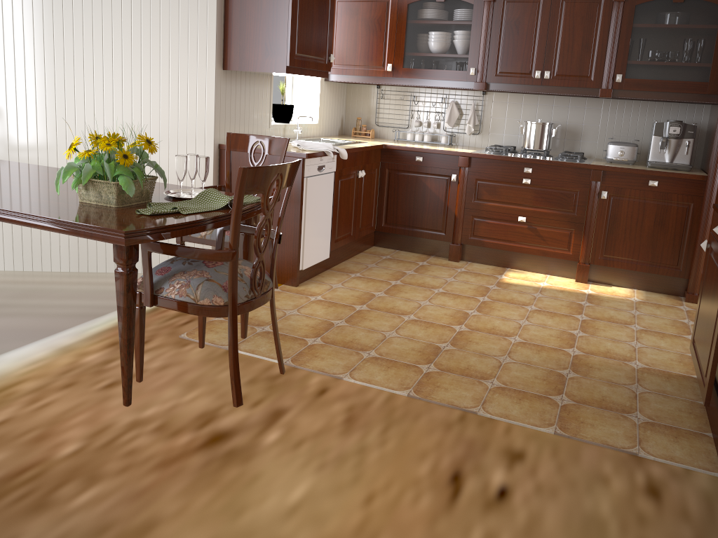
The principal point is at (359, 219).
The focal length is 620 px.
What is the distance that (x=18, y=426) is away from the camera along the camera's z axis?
2081 mm

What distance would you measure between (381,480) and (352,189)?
260cm

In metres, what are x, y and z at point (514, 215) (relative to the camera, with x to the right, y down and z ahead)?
(1.10, -0.03, 4.40)

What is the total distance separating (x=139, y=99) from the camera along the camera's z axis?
11.9ft

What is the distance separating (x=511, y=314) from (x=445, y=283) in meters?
0.61

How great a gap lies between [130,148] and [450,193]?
2.84 metres

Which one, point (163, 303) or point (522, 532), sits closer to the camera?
point (522, 532)

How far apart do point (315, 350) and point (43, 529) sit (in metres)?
1.39

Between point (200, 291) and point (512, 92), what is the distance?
11.4 ft

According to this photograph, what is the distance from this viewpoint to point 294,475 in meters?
1.92

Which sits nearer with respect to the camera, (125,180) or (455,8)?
(125,180)

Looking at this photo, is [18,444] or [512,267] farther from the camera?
[512,267]

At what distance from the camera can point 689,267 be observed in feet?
13.1

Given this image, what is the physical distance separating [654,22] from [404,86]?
73.5 inches

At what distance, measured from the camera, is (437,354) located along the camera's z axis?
2.89 meters

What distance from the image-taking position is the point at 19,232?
368 cm

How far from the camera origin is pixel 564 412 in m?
2.41

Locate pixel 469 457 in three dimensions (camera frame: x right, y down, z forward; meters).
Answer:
(0.37, 0.80, 2.08)

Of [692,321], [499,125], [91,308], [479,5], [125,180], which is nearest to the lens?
[125,180]

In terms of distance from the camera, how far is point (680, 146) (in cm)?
411

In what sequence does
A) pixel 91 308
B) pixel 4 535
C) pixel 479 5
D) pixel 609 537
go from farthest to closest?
pixel 479 5 > pixel 91 308 > pixel 609 537 > pixel 4 535

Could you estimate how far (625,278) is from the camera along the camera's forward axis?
4191mm

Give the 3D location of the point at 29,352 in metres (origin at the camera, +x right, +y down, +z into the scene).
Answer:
(-1.41, 0.57, 2.64)
